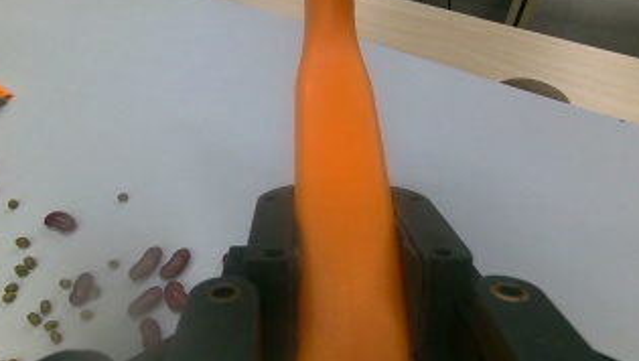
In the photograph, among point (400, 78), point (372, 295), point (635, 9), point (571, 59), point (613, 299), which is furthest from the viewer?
point (635, 9)

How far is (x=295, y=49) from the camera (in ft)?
0.972

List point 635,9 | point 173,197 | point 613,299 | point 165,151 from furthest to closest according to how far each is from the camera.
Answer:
point 635,9 > point 165,151 > point 173,197 > point 613,299

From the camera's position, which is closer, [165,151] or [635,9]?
[165,151]

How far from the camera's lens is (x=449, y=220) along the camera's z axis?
0.208m

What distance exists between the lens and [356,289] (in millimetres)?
81

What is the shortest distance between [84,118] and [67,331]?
5.28 inches

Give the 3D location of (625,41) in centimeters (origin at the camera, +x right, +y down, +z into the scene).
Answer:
(89.3, -40.5, 133.9)

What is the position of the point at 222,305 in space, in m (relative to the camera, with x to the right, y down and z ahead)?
(-0.015, 0.019, 0.067)

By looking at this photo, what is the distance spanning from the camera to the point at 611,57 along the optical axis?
0.321 meters

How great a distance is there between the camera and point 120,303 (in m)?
0.179

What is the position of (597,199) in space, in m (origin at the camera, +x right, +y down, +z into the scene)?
(0.133, 0.009, 0.216)

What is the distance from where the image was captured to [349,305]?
3.11 inches

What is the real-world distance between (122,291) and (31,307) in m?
0.038

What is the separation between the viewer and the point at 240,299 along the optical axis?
0.225ft

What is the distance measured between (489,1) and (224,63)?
1514 mm

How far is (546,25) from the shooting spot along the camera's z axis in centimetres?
142.1

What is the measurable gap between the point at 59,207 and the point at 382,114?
0.178 m

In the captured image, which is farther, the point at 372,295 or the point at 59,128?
the point at 59,128

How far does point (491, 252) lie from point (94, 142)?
0.701 feet

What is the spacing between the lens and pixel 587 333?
173mm

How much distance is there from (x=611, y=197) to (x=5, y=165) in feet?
1.024
